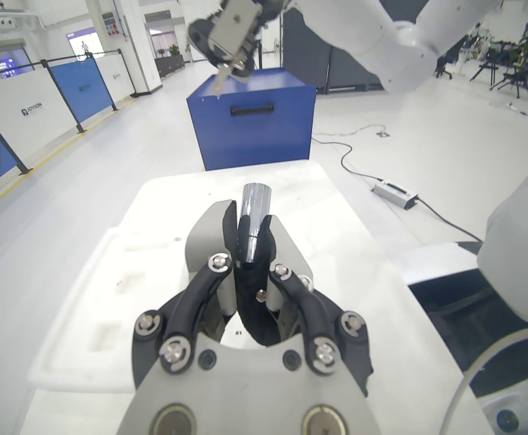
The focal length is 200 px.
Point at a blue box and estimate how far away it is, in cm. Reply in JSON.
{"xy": [251, 120], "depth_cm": 64.6}
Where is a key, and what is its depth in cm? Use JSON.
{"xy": [218, 82], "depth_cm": 14.5}
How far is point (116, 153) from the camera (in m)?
2.46
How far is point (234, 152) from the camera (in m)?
0.72
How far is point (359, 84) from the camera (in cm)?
356.2
